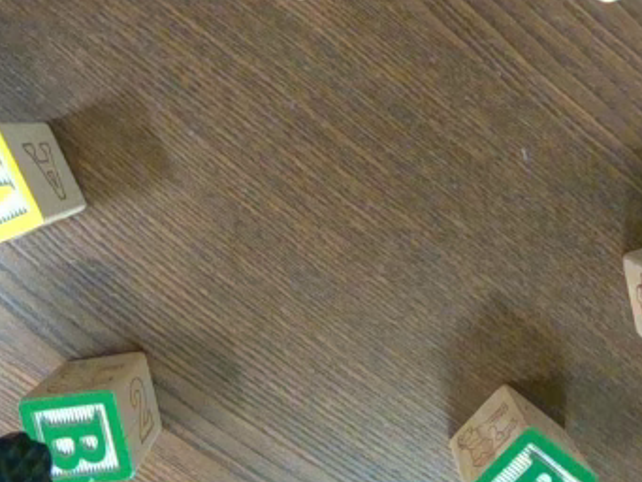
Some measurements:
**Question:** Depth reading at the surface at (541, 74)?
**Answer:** The camera is 19 centimetres from the surface at (541, 74).

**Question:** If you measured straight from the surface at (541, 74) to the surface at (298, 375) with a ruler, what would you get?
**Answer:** Looks like 13 centimetres.

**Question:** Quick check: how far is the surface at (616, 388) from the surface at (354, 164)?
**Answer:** Approximately 12 centimetres.

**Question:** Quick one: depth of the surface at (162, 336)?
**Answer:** 21 centimetres, roughly.

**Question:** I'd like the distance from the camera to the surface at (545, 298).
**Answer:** Around 20 centimetres.

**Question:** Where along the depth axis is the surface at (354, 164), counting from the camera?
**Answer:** Depth: 20 centimetres.

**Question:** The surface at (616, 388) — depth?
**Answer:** The camera is 21 centimetres from the surface at (616, 388).

